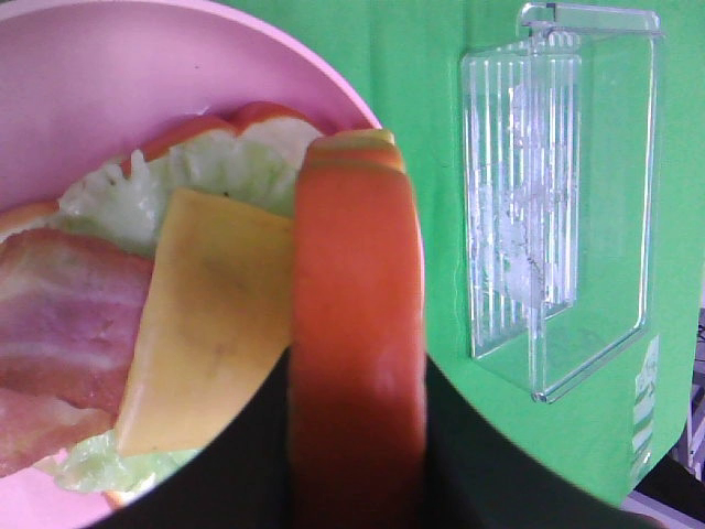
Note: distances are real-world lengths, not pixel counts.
The Euclidean distance from the spot at 604,386 to the spot at 655,161 measures 0.20 m.
As for the spot at 655,161 and the spot at 240,227, the farther away is the spot at 655,161.
Relative to the camera, the spot at 205,233 sits at a depth of 0.16 m.
